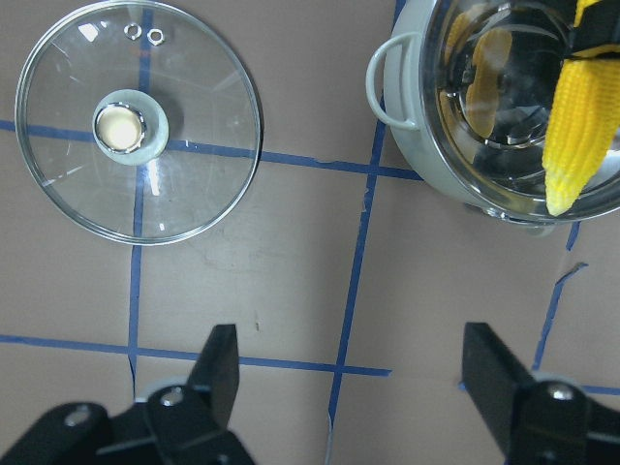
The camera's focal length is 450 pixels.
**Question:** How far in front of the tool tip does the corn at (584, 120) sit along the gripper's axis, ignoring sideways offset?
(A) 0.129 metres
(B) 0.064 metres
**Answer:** (A)

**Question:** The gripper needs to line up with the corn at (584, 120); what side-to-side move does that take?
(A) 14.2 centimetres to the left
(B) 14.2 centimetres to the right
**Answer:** (B)

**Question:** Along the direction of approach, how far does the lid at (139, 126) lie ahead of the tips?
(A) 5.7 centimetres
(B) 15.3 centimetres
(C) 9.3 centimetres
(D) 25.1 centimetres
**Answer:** (D)

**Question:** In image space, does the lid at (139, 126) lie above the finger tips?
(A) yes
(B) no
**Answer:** (A)

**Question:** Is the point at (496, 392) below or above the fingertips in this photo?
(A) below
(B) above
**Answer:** (A)

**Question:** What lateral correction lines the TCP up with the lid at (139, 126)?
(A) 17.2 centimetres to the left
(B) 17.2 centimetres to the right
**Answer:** (A)

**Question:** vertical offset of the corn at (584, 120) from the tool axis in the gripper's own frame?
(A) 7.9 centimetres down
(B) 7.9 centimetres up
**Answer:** (B)

